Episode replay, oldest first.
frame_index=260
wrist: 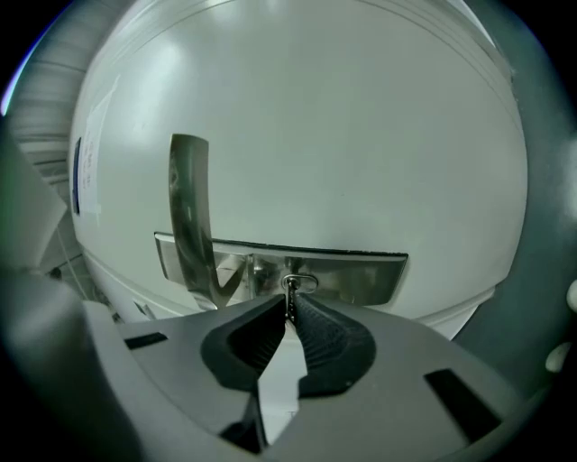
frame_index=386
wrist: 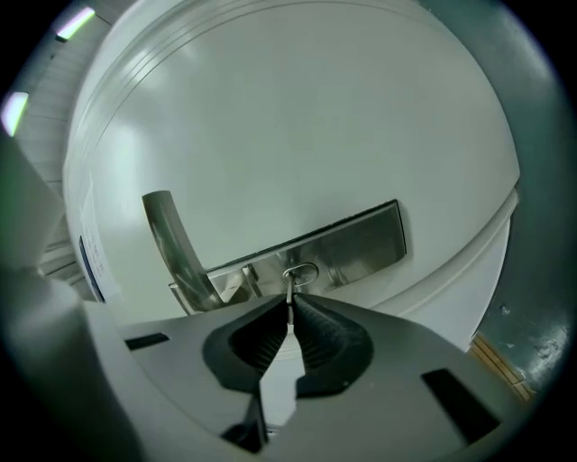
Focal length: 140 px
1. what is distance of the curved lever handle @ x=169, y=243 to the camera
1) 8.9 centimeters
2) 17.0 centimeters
1) 8.9 centimeters
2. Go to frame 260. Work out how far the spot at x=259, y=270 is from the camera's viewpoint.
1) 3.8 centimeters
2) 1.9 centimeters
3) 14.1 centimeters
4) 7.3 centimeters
3) 14.1 centimeters
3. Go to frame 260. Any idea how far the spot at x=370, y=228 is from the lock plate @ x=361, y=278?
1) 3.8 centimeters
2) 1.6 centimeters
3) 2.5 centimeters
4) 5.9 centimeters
4) 5.9 centimeters
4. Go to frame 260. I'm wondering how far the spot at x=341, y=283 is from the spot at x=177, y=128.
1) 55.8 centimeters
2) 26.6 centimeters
2) 26.6 centimeters
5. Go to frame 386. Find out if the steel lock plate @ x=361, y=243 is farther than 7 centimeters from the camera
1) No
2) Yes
2) Yes
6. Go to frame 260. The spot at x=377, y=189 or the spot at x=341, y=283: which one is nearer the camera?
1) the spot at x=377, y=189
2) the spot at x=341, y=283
1) the spot at x=377, y=189
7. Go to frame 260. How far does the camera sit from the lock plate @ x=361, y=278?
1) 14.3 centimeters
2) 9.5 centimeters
1) 14.3 centimeters
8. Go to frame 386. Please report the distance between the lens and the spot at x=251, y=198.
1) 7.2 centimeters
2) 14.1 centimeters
2) 14.1 centimeters
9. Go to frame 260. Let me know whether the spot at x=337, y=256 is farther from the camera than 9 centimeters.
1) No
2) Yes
2) Yes
